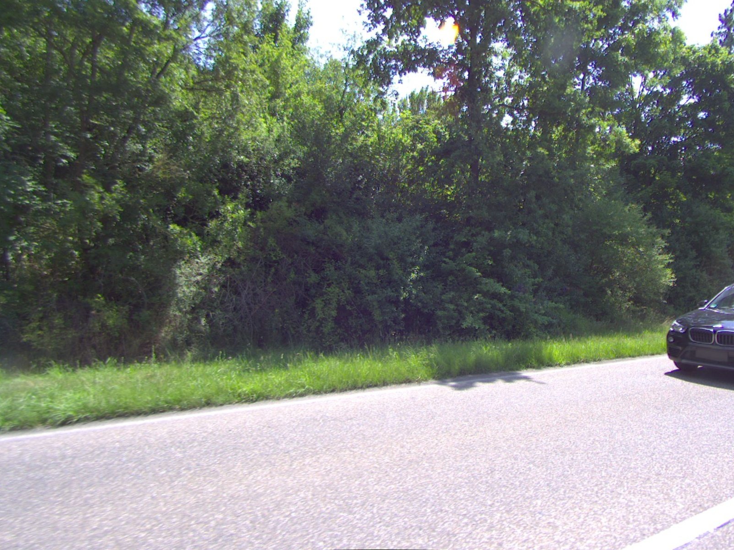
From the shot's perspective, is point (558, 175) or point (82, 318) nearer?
point (82, 318)

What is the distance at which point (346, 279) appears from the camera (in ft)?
37.3

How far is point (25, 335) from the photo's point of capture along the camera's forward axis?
827cm

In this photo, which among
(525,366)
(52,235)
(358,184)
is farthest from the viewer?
(358,184)

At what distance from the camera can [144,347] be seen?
8975 mm

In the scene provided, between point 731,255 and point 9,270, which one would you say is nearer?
point 9,270

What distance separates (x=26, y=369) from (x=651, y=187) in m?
24.0

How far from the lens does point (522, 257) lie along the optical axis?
1287 centimetres

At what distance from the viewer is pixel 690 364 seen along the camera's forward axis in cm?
804

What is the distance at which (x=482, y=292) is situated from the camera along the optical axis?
12152 mm

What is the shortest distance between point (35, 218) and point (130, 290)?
2.33 m

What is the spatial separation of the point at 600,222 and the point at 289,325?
12609 mm

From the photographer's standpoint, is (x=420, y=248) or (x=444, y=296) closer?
(x=444, y=296)

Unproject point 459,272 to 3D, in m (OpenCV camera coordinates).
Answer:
(2.55, -0.07, 12.38)

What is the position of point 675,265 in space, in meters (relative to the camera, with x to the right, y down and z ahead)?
(13.62, -0.40, 19.41)

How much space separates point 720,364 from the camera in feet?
26.3

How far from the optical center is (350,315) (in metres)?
10.9

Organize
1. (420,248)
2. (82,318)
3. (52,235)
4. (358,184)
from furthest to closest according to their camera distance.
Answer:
(358,184) → (420,248) → (52,235) → (82,318)

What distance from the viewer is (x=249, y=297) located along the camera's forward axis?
10.7 metres

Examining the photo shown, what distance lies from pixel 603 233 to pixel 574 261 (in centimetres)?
223

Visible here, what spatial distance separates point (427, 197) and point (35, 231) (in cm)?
1023

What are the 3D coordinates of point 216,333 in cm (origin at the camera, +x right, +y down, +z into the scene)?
(-318, 120, 969)

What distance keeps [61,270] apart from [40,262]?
45 cm
